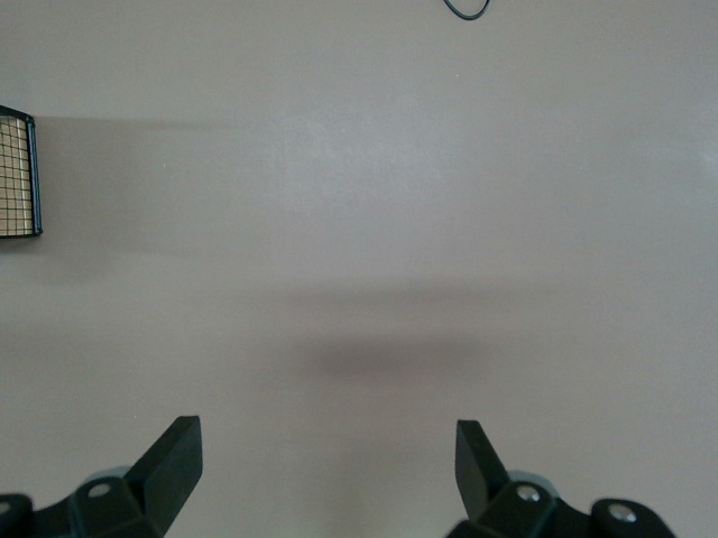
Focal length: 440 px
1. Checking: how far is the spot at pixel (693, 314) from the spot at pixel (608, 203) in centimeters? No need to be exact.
20
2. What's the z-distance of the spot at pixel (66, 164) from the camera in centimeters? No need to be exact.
57
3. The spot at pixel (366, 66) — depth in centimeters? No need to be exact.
55
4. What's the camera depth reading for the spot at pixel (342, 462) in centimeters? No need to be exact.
62
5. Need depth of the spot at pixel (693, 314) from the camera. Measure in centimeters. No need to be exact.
59
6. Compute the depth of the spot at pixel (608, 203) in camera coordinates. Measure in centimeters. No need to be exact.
57
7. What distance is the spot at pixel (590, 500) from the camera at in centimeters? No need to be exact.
62
